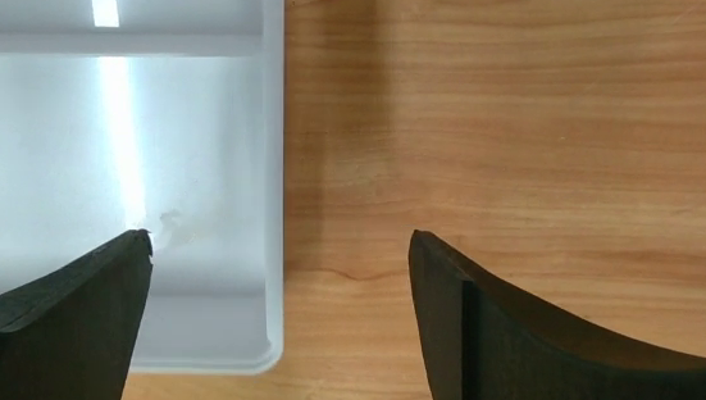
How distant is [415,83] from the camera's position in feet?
0.64

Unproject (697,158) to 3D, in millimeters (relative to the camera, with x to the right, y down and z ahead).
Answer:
(129, -16, 218)

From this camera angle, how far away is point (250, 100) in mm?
187

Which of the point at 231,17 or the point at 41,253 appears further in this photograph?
the point at 41,253

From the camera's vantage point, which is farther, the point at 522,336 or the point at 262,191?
the point at 262,191

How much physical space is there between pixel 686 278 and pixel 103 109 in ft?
0.78

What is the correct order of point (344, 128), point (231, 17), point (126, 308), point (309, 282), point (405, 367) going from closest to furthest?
point (126, 308) < point (231, 17) < point (344, 128) < point (309, 282) < point (405, 367)

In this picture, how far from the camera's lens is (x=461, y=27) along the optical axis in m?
0.19

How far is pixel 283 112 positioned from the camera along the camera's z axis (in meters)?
0.19

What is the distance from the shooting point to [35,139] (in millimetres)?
184

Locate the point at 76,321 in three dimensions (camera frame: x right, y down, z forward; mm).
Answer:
(-51, 22, 98)

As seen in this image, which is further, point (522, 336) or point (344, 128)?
point (344, 128)

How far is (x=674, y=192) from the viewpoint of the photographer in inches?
8.80

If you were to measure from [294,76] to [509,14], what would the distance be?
0.07 m

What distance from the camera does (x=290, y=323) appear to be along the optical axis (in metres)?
0.23

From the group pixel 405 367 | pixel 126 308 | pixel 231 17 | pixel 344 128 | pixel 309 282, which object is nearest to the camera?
pixel 126 308

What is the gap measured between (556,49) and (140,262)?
0.15m

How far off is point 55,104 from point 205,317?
3.68 inches

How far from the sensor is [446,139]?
204 millimetres

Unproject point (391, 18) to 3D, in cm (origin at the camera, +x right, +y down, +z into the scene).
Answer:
(1.3, -6.1, 18.4)

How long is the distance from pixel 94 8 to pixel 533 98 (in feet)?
0.50

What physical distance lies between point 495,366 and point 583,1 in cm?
14.7

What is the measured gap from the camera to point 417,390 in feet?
0.82
